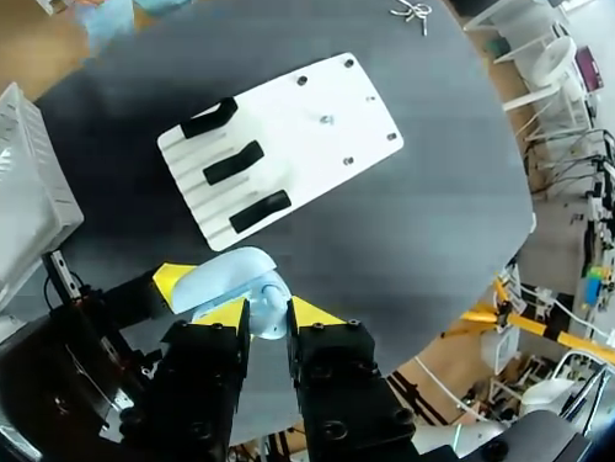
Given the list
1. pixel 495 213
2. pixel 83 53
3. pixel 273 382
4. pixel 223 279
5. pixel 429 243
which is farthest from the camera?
pixel 83 53

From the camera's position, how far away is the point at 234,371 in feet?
0.24

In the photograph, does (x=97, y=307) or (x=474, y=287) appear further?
(x=474, y=287)

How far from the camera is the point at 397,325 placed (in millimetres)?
383

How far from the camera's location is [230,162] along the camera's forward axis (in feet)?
0.88

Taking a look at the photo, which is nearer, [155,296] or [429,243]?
[155,296]

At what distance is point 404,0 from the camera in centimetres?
33.6

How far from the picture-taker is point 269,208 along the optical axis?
0.28m

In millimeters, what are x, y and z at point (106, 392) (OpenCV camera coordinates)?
(-114, 103, 98)

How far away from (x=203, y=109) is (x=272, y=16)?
184 millimetres

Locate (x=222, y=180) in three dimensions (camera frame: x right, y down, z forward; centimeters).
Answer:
(-9.3, -5.5, 27.0)

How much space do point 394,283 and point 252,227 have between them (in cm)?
22.3

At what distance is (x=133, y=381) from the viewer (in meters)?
0.11

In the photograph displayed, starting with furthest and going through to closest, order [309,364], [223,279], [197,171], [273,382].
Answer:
1. [273,382]
2. [197,171]
3. [223,279]
4. [309,364]

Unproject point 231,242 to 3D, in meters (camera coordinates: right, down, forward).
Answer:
(-0.088, 0.014, 0.298)

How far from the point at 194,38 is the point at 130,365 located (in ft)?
1.25

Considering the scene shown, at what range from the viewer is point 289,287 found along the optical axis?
12.94 inches

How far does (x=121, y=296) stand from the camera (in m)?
0.11

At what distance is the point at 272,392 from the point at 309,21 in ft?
1.85

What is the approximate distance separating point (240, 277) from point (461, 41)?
25.28 inches

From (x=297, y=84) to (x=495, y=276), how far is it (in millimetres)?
533

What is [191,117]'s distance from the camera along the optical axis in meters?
0.28

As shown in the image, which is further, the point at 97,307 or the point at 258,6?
the point at 258,6
